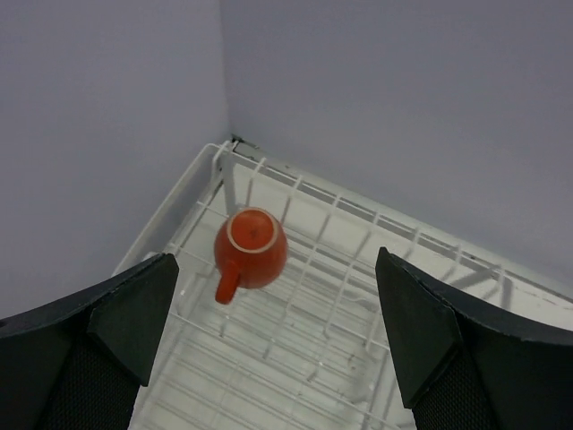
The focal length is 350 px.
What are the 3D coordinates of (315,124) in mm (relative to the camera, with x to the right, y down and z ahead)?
(36, -142, 530)

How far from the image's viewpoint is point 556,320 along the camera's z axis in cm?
54.4

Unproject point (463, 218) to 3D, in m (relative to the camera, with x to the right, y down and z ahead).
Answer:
(0.277, 0.001, 0.562)

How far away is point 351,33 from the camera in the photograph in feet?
1.244

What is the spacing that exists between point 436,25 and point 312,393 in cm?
45.9

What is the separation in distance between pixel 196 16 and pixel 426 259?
1.558 feet

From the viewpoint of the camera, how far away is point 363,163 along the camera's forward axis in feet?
1.831

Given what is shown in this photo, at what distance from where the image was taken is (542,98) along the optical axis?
34.8 cm

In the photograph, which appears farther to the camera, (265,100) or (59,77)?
(265,100)

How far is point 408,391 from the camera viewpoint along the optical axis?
105 millimetres

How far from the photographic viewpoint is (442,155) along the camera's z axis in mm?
470

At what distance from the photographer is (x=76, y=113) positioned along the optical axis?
0.277 metres

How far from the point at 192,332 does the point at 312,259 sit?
0.205 metres

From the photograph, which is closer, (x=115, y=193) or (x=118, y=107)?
(x=118, y=107)

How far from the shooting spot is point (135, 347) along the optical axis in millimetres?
115

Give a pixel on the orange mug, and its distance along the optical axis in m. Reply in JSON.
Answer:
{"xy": [251, 248], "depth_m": 0.257}

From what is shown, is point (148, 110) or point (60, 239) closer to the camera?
point (60, 239)

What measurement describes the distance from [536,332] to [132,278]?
0.371ft
